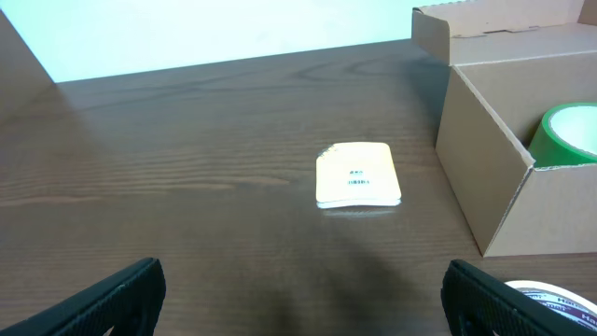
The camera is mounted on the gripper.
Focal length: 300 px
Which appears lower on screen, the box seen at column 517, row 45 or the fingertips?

The fingertips.

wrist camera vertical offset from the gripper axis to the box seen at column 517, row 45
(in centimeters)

Up by 5.0 cm.

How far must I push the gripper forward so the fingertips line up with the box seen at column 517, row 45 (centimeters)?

26.0 cm.

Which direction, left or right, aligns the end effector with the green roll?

Right.

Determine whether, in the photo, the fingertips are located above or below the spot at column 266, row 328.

Above.

